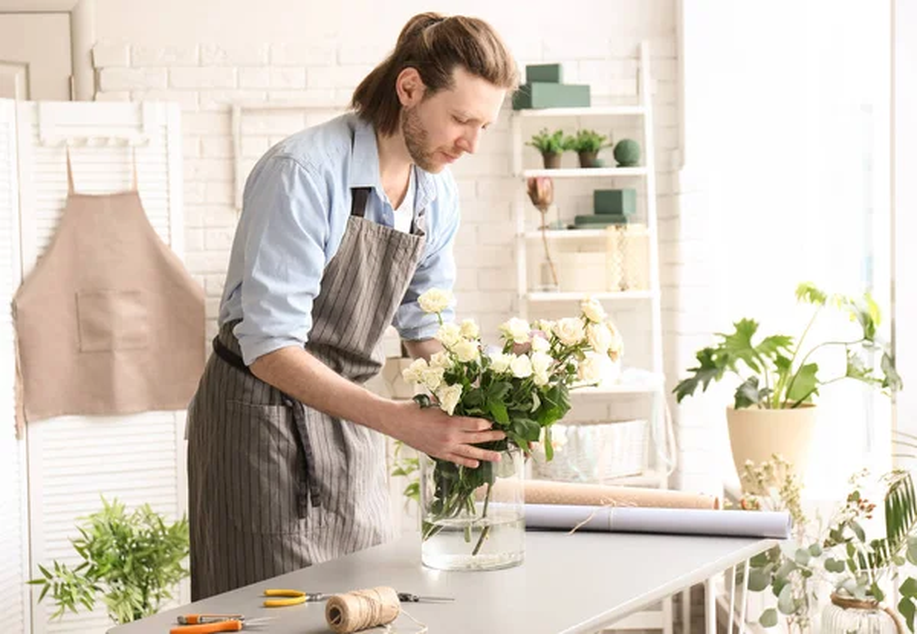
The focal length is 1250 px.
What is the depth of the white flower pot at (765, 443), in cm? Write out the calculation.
Edges: (727, 427), (816, 427)
Actual size ≈ 30.4 cm
Size in the image = 816 − 727 = 89 px
Distance = focal length × actual size / size in the image = 1250 × 30.4 / 89 = 427.0 cm
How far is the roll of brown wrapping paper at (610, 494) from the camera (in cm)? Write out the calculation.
Edges: (523, 491), (719, 503)
Actual size ≈ 35.8 cm
Size in the image = √((719 − 523)² + (503 − 491)²) = 196 px
Distance = focal length × actual size / size in the image = 1250 × 35.8 / 196 = 228.3 cm
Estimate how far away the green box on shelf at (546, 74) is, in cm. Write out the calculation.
Edges: (525, 73), (562, 73)
Actual size ≈ 14.0 cm
Size in the image = 562 − 525 = 37 px
Distance = focal length × actual size / size in the image = 1250 × 14.0 / 37 = 473.0 cm
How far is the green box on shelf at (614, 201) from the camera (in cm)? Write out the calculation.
Edges: (593, 201), (636, 201)
Actual size ≈ 16.2 cm
Size in the image = 636 − 593 = 43 px
Distance = focal length × actual size / size in the image = 1250 × 16.2 / 43 = 470.9 cm
